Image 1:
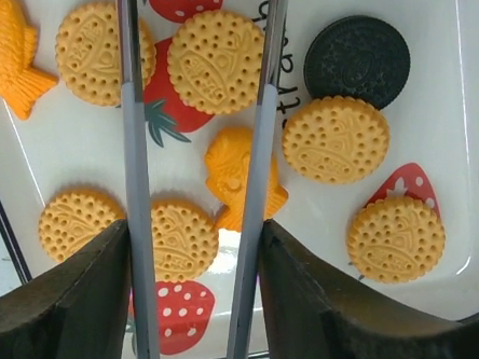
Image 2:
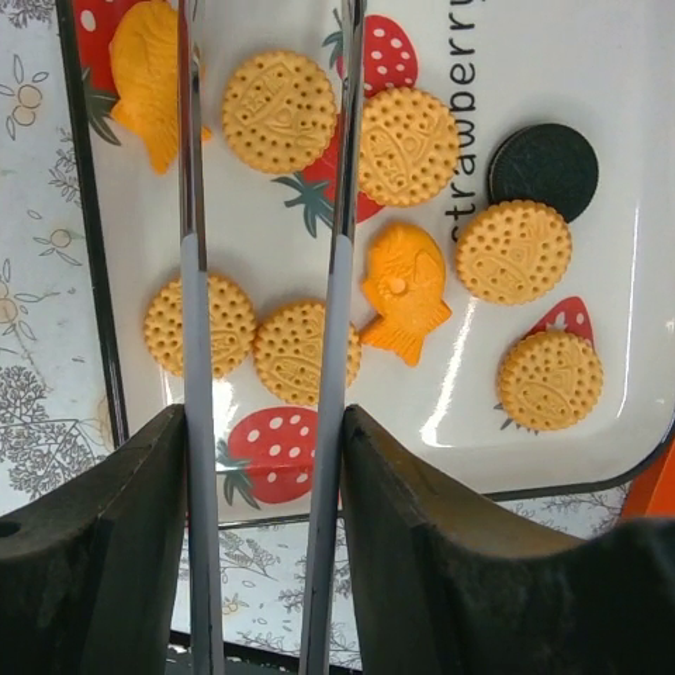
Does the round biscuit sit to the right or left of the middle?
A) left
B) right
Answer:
B
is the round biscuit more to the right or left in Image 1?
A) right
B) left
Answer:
B
